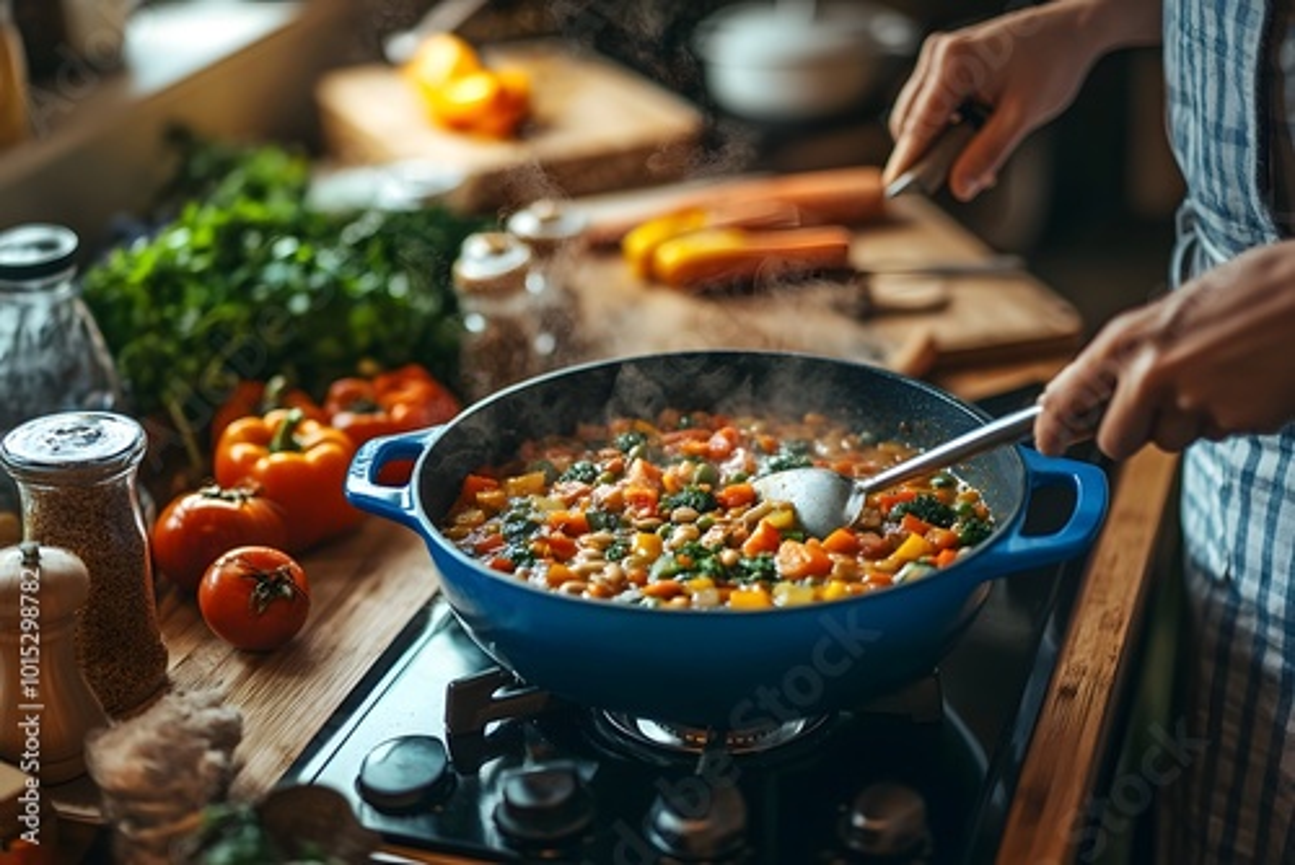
real length of the red tomato at pixel (211, 529) = 0.07 metres
real length of the jar with metal lid at pixel (498, 314) = 0.10 metres
range to the red tomato at pixel (211, 529) = 1.46 metres
the jar with metal lid at pixel (498, 314) camera distance = 1.68 metres
the metal serving spoon depth (from camera) = 1.38 metres
spatial distance the green vegetable in background at pixel (270, 288) to the jar with metal lid at pixel (498, 314) = 0.15 metres
the jar with metal lid at pixel (498, 314) span across = 0.05 metres
